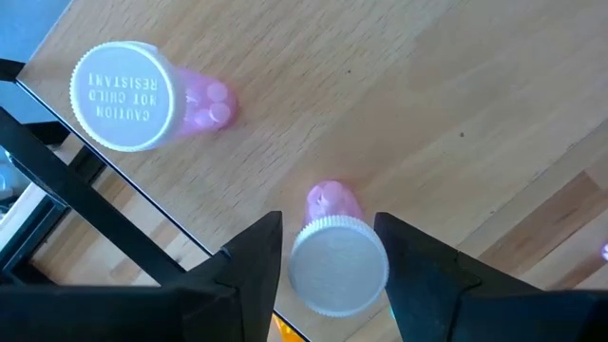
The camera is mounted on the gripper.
end effector tip to the pink bottle at (334, 256) distance	3 centimetres.
